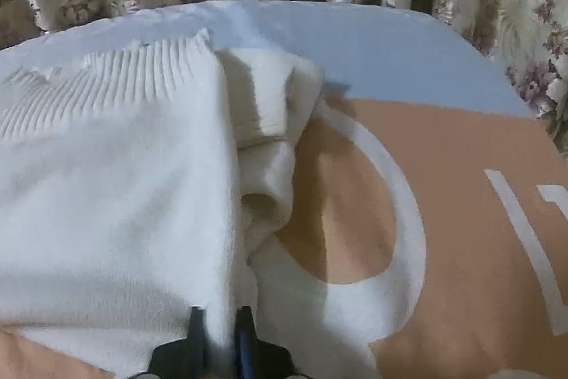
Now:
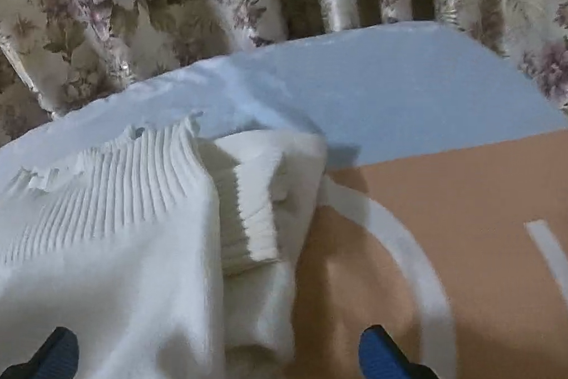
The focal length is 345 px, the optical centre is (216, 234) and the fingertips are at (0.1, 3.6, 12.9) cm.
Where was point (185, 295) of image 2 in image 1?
[200, 149]
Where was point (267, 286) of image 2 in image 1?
[274, 154]
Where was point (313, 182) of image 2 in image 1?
[311, 98]
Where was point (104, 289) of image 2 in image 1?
[110, 149]
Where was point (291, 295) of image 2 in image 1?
[292, 167]
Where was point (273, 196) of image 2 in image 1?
[285, 92]
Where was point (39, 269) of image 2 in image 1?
[38, 138]
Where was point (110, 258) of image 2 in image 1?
[118, 126]
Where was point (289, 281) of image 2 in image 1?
[291, 157]
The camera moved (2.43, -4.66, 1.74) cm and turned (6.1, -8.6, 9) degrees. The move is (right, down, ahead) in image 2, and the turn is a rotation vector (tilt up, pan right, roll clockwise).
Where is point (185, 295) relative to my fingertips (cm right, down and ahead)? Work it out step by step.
Same point in image 1: (200, 149)
Lens distortion: small
With the camera's turn undone = (200, 149) rotated by (-6.1, 8.6, -9) degrees = (242, 186)
Shift in y = 186 − 295 = -109 px
Pixels from centre = 186 − 234 = -48 px
Depth = (focal length × move down − pixels from centre × move ahead) ÷ shift = (345 × (-4.66) − (-48) × 1.74) ÷ (-109) = (-1607.7 − (-83.52)) ÷ (-109) = -1524.18 ÷ (-109) = 14.0 cm
Right of the camera = (x − centre x) × depth ÷ focal length = (185 − 216) × 14.0 ÷ 345 = -1.3 cm
Down from the camera = (y − centre y) × depth ÷ focal length = (295 − 234) × 14.0 ÷ 345 = 2.5 cm
From the fingertips = (right, down, depth) − fingertips = (-1.3, 2.5, 14.0) − (0.1, 3.6, 12.9) = (-1.4, -1.1, 1.1) cm
Between the fingers? maybe
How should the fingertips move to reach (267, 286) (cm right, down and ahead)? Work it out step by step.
Same point in image 1: (274, 154)
Lens distortion: small
With the camera's turn undone = (274, 154) rotated by (-6.1, 8.6, -9) degrees = (316, 178)
Shift in y = 178 − 286 = -108 px
Pixels from centre = 178 − 234 = -56 px
Depth = (focal length × move down − pixels from centre × move ahead) ÷ shift = (345 × (-4.66) − (-56) × 1.74) ÷ (-108) = (-1607.7 − (-97.44)) ÷ (-108) = -1510.26 ÷ (-108) = 14.0 cm
Right of the camera = (x − centre x) × depth ÷ focal length = (267 − 216) × 14.0 ÷ 345 = 2.1 cm
Down from the camera = (y − centre y) × depth ÷ focal length = (286 − 234) × 14.0 ÷ 345 = 2.1 cm
From the fingertips = (right, down, depth) − fingertips = (2.1, 2.1, 14.0) − (0.1, 3.6, 12.9) = (2.0, -1.5, 1.1) cm
Between the fingers? maybe
